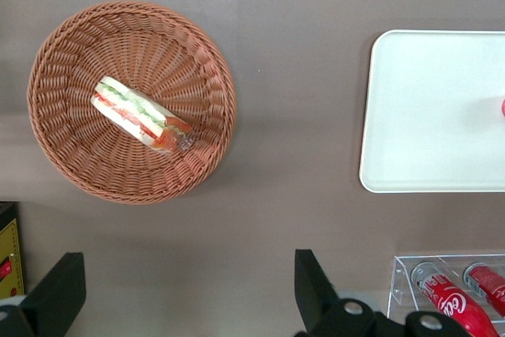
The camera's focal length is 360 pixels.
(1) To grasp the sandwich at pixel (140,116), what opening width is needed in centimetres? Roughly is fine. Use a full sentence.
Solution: The width of the sandwich at pixel (140,116) is 5 cm.
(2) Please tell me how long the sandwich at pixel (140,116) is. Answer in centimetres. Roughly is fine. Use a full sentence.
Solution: The span of the sandwich at pixel (140,116) along its longest direction is 17 cm.
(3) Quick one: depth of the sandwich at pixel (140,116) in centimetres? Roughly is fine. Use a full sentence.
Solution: Along the camera's viewing axis, the sandwich at pixel (140,116) is 46 cm out.
